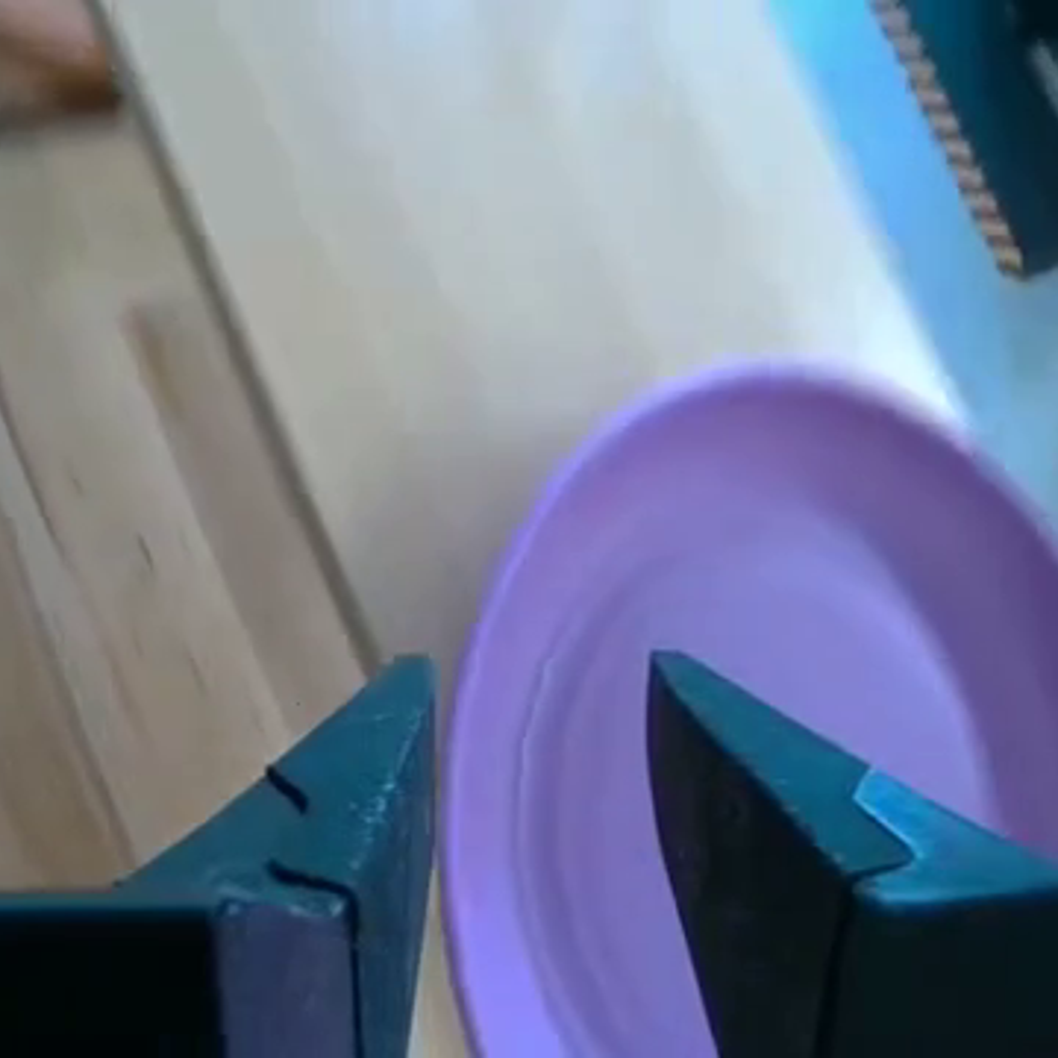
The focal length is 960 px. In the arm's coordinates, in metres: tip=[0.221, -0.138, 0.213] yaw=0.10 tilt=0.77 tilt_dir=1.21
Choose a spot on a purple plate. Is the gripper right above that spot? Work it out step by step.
Purple plate: pixel (827, 648)
Spot straight below the gripper: (213, 786)
Offset right in the picture ≈ 0.123 m
Offset up in the picture ≈ 0.030 m
Picture right, in the arm's axes = (cos(yaw), sin(yaw)) = (cos(0.10), sin(0.10)) = (0.995, 0.100)
Picture up, in the arm's axes = (-sin(yaw), cos(yaw)) = (-0.100, 0.995)
Move = offset right * picture right + offset up * picture up = 0.123 * (0.995, 0.100) + 0.030 * (-0.100, 0.995) = (0.119, 0.042) m
New position = tip + move = (0.221, -0.138) + (0.119, 0.042) = (0.340, -0.096) m
Distance to move = sqrt(0.119^2 + 0.042^2) = 0.126 m
Lined up (within 0.02 m)? 0.126 >= 0.02, so no
